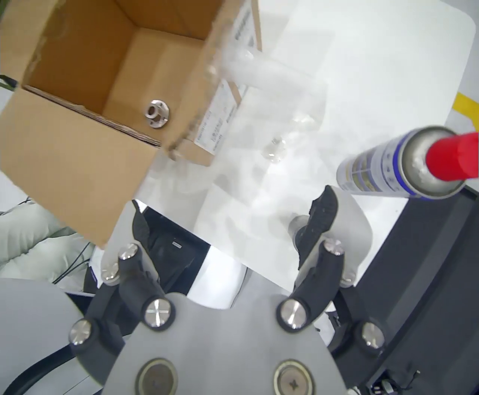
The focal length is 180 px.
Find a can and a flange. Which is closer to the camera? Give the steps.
Can: at (396, 164), depth ≈ 15.0 cm
Flange: at (157, 112), depth ≈ 34.5 cm
Compare the depths: 15.0 < 34.5
Closer to the camera: can
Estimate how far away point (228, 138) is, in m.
0.345
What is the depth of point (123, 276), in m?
0.071
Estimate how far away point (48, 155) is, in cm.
21.3
